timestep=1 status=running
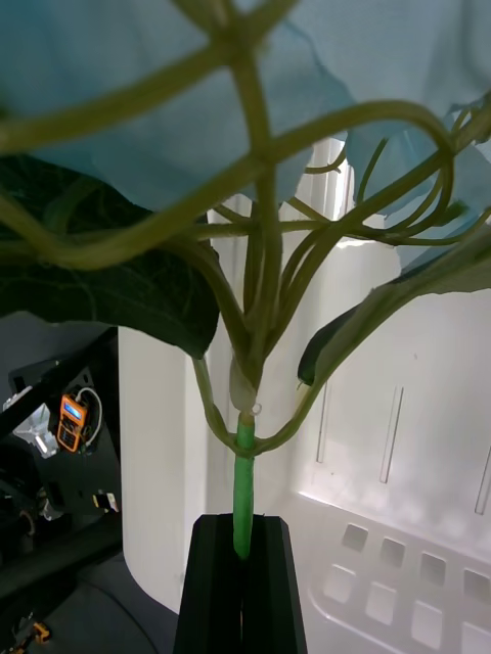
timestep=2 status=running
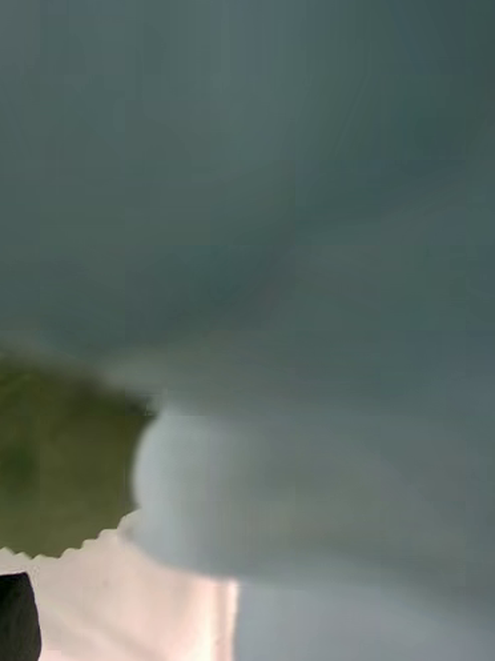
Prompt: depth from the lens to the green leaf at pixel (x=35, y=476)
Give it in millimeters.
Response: 128 millimeters

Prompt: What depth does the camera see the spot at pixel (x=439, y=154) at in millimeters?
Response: 89 millimeters

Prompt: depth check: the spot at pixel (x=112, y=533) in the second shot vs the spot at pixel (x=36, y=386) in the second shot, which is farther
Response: The spot at pixel (x=112, y=533) in the second shot

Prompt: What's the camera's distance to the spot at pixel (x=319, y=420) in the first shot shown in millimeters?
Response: 295 millimeters

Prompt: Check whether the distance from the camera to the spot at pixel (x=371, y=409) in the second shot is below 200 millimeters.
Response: Yes

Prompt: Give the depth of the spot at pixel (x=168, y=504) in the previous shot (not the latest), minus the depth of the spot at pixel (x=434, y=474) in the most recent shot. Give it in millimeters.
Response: 285 millimeters

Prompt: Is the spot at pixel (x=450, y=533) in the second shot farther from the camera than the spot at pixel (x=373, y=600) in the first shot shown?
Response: No

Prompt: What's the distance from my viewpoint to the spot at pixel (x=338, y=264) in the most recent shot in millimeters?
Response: 99 millimeters

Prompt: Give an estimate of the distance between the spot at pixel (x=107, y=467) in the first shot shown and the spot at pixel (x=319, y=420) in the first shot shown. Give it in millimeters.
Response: 1225 millimeters

